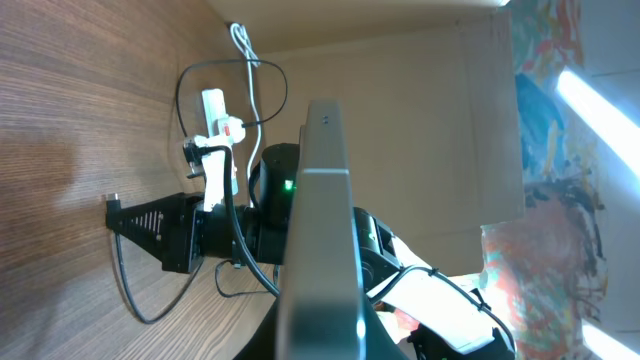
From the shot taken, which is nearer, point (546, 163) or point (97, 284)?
point (97, 284)

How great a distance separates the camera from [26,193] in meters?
0.252

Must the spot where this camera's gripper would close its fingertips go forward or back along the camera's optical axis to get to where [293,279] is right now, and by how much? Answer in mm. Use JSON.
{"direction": "back", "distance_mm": 31}

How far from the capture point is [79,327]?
284 millimetres

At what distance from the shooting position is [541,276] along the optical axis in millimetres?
2421

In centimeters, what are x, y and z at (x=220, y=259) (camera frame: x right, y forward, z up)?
(-18.5, 59.4, -14.4)

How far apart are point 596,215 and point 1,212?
3137mm

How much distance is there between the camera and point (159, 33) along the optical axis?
46.8cm

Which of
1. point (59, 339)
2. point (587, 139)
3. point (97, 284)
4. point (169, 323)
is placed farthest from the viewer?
point (587, 139)

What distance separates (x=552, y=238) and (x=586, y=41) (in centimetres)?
144.1

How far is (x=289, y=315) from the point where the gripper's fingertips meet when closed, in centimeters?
3.8

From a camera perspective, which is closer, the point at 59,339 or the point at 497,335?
the point at 59,339

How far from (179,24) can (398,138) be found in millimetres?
674

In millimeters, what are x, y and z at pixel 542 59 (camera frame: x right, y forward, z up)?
(1623, 2353, 891)

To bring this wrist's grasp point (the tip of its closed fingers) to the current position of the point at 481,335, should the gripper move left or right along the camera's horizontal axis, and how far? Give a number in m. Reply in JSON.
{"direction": "right", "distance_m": 0.190}

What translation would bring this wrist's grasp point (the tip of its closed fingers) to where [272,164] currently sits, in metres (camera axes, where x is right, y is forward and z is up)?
(-0.040, 0.178, 0.047)

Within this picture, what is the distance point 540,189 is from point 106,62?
9.081 ft

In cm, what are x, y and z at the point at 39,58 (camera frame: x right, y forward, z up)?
(-24.2, 27.5, 10.5)

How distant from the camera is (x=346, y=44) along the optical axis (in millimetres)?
986

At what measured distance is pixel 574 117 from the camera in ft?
7.675

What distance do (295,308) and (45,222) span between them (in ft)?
0.991

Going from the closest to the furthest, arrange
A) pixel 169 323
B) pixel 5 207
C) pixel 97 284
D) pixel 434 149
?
pixel 5 207 < pixel 97 284 < pixel 169 323 < pixel 434 149

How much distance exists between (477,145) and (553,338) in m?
2.404

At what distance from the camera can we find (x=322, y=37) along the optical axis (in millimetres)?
940

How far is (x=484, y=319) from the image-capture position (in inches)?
14.96

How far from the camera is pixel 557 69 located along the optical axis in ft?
7.694
